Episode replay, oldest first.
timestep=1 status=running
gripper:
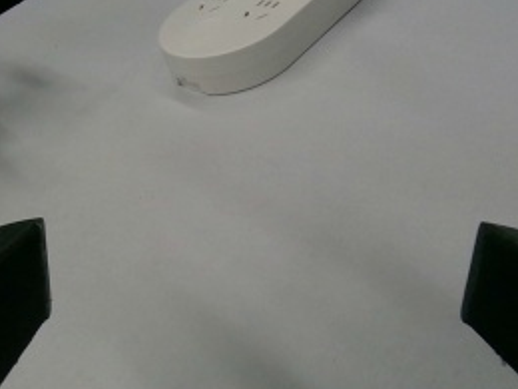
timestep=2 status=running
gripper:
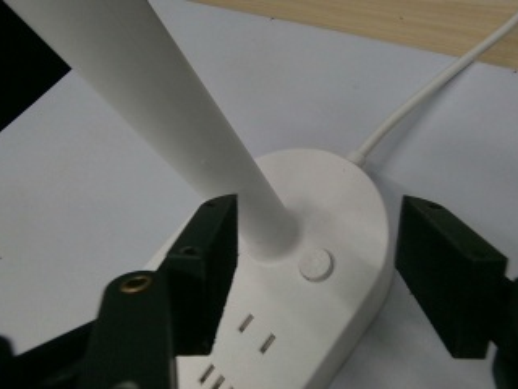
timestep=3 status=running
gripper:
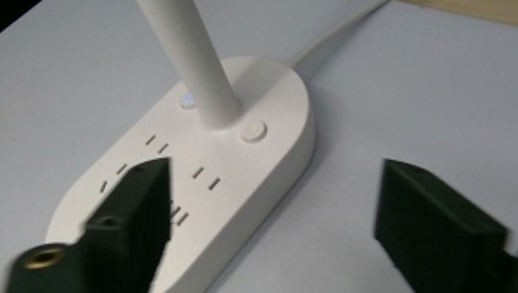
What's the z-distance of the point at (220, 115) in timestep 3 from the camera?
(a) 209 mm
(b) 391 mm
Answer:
a
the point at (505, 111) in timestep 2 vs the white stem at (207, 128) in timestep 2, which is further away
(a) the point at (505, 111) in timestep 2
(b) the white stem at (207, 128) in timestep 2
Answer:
a
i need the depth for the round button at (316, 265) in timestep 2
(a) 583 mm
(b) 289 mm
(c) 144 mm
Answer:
c
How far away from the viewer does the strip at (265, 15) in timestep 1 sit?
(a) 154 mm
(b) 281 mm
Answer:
b
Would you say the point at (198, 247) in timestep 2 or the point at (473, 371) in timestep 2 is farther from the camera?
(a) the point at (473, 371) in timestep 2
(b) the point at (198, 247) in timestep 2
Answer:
a
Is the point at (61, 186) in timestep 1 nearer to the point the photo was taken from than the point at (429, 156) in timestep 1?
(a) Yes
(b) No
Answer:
b
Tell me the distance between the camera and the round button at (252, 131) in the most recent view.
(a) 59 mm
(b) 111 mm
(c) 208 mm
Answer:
c
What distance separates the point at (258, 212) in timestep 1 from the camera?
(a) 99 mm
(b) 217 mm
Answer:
b
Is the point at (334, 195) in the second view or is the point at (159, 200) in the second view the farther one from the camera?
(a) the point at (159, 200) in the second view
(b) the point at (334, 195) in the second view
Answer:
a
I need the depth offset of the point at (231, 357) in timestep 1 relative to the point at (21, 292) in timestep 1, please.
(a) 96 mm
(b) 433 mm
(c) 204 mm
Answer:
a
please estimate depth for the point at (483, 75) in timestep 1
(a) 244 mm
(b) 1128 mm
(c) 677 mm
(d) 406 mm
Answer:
a
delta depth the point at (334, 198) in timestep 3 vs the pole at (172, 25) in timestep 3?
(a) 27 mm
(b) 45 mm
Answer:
b
